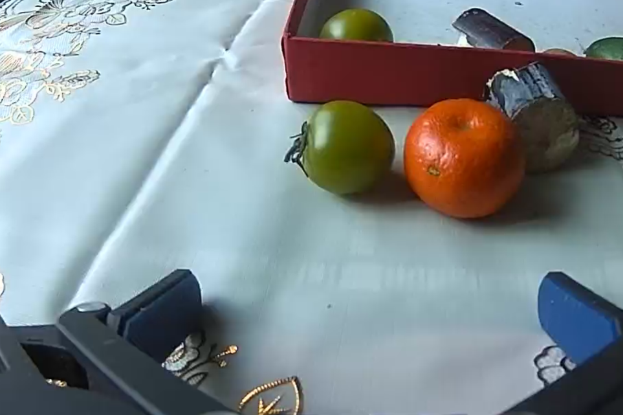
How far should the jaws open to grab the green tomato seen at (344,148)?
About 0.034 m.
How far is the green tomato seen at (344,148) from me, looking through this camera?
About 0.181 m.
